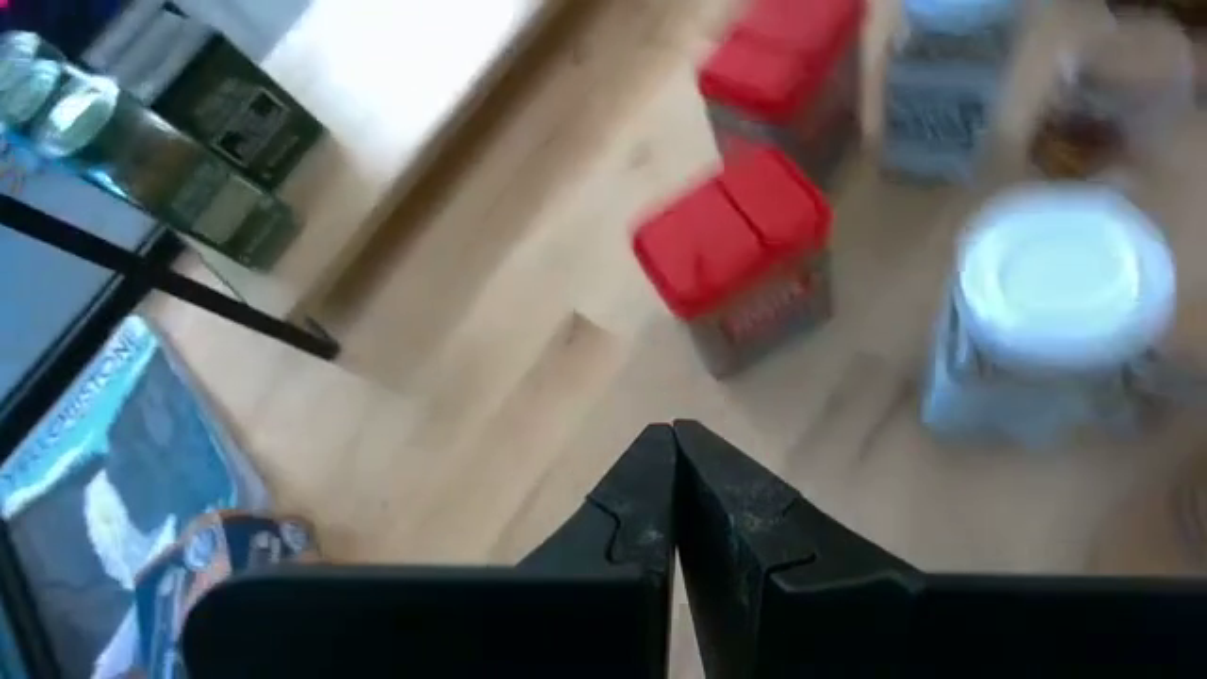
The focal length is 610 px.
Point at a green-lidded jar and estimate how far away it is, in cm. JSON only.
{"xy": [99, 132], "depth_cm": 26.6}
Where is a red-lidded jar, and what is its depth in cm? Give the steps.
Pixel: (730, 248)
Edge pixels: (672, 310), (828, 207)
Apparent size = sqrt((828 - 672)^2 + (310 - 207)^2) = 187 px
Actual size: about 6.3 cm
Distance = focal length * actual size / apparent size = 610 * 6.3 / 187 = 20.6 cm
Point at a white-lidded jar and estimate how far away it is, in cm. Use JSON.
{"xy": [1058, 314], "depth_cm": 14.7}
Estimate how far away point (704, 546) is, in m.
0.081
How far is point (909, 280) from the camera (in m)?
0.270
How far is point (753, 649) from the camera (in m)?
0.063
